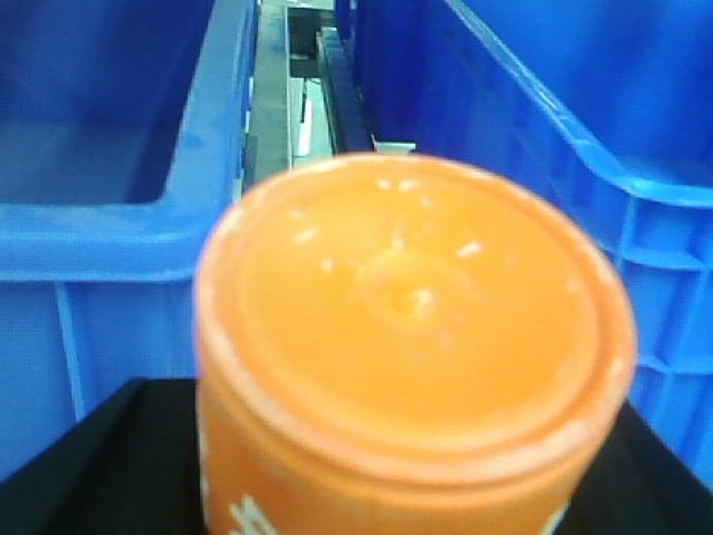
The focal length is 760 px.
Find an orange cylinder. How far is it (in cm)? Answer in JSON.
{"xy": [411, 335], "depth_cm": 7.8}
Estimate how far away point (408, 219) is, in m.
0.089
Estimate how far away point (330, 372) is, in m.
0.073
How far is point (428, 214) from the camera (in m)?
0.089
